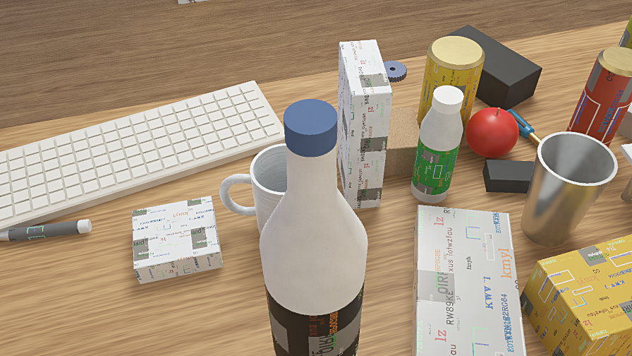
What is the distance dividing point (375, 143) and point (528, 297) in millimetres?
211

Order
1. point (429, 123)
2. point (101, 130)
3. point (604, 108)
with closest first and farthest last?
point (429, 123)
point (604, 108)
point (101, 130)

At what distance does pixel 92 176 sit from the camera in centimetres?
67.2

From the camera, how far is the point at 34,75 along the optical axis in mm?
2386

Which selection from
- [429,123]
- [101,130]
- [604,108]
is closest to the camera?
[429,123]

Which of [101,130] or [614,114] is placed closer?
[614,114]

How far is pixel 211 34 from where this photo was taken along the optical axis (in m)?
2.58

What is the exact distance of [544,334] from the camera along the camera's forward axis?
0.53 metres

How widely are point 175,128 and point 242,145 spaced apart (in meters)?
0.09

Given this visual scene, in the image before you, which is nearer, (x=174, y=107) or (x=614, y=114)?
(x=614, y=114)

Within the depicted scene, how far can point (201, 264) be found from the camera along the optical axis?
1.935ft

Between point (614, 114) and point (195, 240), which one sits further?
point (614, 114)

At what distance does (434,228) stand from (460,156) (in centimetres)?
15.8

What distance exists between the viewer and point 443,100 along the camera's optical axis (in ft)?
1.85

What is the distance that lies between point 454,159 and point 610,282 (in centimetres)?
19.6

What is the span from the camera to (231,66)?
2414mm

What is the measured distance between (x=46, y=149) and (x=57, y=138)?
0.02 meters

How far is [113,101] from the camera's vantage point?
2.26 metres

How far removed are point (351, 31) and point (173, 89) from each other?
2.798ft

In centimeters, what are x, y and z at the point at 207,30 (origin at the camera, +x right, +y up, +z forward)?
(-49.9, 67.8, 260.0)

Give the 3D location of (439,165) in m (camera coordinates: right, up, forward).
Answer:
(0.134, 0.013, 0.613)

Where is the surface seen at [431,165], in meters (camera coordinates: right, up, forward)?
(0.126, 0.013, 0.616)

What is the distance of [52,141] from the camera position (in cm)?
71.4
